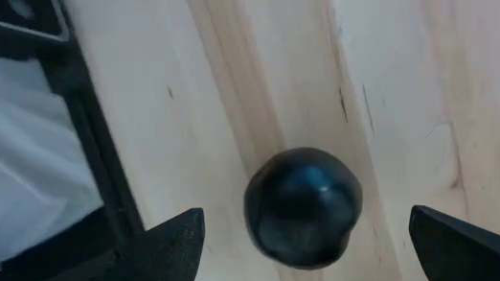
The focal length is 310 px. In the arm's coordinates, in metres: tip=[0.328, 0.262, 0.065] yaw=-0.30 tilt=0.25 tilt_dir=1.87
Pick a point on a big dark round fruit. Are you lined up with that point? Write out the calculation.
Big dark round fruit: at (303, 195)
Where the gripper would land: (318, 206)
Gap right in the image ≈ -0.007 m
Gap up in the image ≈ 0.004 m
Image right, in the arm's axes = (cos(yaw), sin(yaw)) = (cos(-0.30), sin(-0.30)) = (0.955, -0.296)
Image up, in the arm's axes = (-sin(yaw), cos(yaw)) = (0.296, 0.955)
Move = gap right · image right + gap up · image up = -0.007 · (0.955, -0.296) + 0.004 · (0.296, 0.955) = (-0.006, 0.006) m
New position = tip + move = (0.328, 0.262) + (-0.006, 0.006) = (0.322, 0.268) m
Distance to move = √((-0.006)² + 0.006²) = 0.008 m
Lined up (within 0.02 m)? 0.008 < 0.02, so yes
